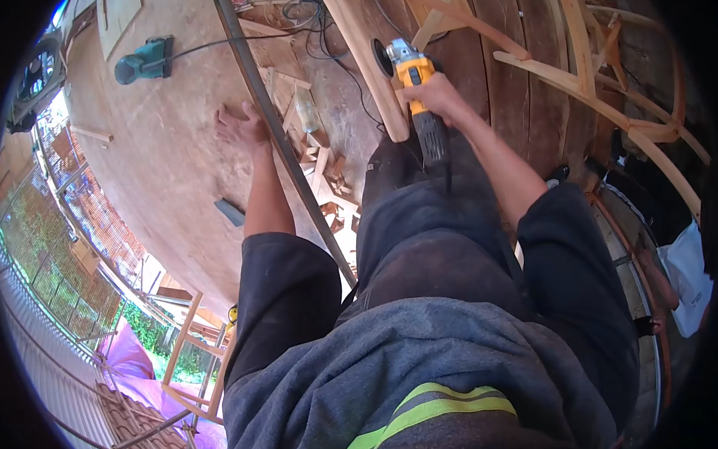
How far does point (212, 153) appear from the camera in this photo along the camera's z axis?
19.89 inches

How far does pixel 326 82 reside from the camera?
1021 millimetres

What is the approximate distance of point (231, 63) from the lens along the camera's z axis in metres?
0.34

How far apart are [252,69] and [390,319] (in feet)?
1.72

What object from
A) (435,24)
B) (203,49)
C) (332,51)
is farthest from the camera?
(332,51)

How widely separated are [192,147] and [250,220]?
0.36 metres

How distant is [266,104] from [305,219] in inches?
12.63

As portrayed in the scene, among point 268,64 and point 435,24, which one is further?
point 268,64

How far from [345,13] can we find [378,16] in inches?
27.67

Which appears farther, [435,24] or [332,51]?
[332,51]

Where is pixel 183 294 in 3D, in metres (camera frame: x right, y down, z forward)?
(-1.984, 0.812, 2.059)

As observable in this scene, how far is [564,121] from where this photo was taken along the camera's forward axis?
3.085ft

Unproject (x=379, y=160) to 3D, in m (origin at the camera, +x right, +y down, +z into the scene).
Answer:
(0.075, -0.234, 0.845)

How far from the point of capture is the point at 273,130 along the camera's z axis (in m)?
0.48

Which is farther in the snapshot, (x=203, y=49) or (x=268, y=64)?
(x=268, y=64)

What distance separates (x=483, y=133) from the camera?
0.31m

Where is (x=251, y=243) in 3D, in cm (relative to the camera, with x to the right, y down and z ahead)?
(-15.3, 2.7, 31.4)

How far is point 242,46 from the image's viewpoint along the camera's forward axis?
34.5 centimetres

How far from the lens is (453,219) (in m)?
0.49

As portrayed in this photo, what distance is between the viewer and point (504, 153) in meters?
0.29

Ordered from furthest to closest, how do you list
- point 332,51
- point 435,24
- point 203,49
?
1. point 332,51
2. point 435,24
3. point 203,49

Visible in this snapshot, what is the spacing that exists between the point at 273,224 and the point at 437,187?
0.40 m

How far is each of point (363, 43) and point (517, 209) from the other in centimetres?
40.8
